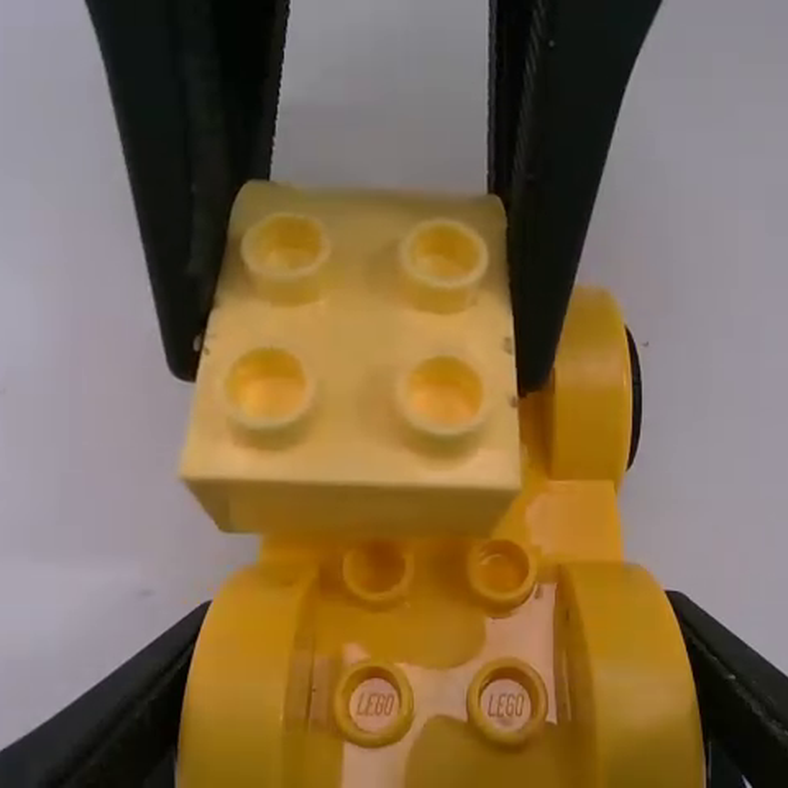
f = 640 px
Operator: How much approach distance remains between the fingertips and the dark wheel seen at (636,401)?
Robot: 2.2 centimeters
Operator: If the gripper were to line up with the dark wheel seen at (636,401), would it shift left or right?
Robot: right
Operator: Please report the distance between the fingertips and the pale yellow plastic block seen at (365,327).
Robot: 5.1 centimeters
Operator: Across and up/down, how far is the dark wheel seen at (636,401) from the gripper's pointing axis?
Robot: right: 3.1 centimeters / up: 2.8 centimeters
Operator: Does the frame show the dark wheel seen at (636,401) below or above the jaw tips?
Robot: above
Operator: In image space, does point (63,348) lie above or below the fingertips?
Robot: above
